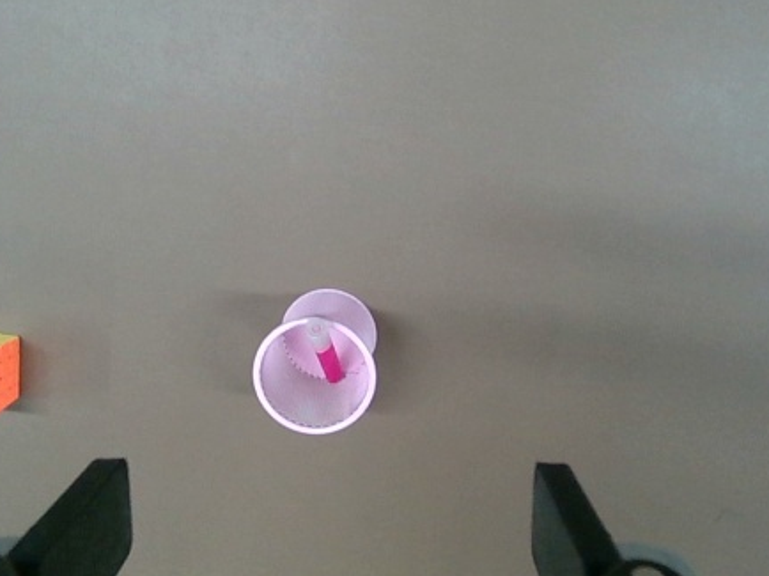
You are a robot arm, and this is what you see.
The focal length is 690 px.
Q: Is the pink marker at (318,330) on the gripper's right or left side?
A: left
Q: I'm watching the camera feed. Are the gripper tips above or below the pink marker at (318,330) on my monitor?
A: below
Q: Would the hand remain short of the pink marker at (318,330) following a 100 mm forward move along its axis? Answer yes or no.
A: yes
